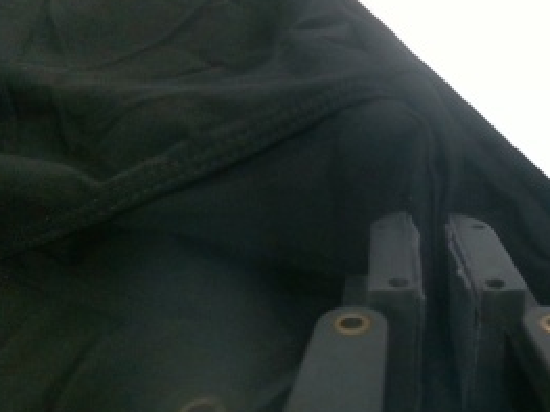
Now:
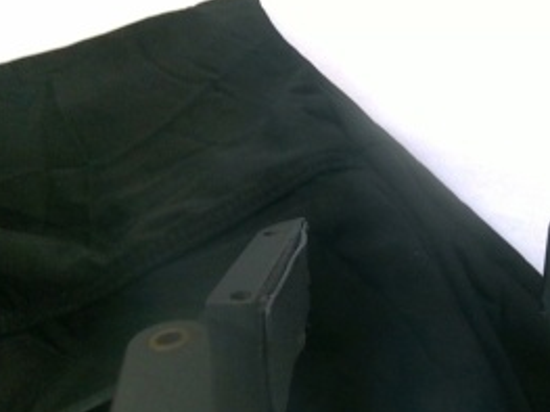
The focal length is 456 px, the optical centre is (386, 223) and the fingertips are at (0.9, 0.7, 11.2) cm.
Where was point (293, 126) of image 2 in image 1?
[314, 49]
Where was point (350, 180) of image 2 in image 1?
[379, 112]
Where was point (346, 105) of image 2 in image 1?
[375, 28]
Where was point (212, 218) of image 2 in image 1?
[222, 147]
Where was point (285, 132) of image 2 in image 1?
[305, 55]
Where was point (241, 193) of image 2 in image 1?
[256, 122]
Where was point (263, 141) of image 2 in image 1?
[280, 64]
